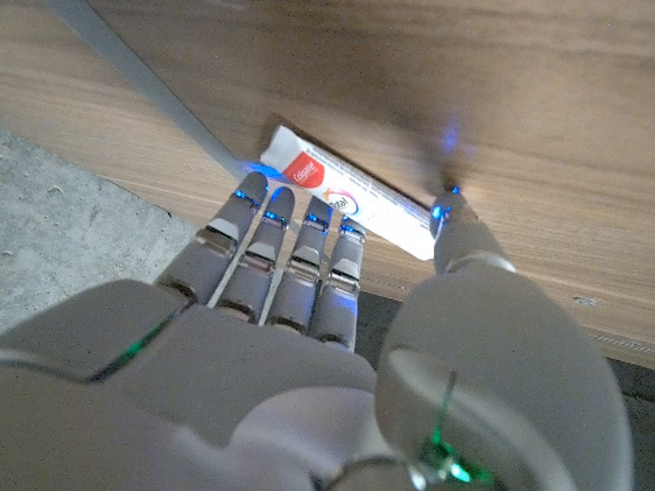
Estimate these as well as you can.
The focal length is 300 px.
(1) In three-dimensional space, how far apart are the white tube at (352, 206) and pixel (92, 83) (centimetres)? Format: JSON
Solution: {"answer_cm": 13.3}
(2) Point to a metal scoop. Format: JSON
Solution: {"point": null}
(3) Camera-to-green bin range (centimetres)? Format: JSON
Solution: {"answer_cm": null}
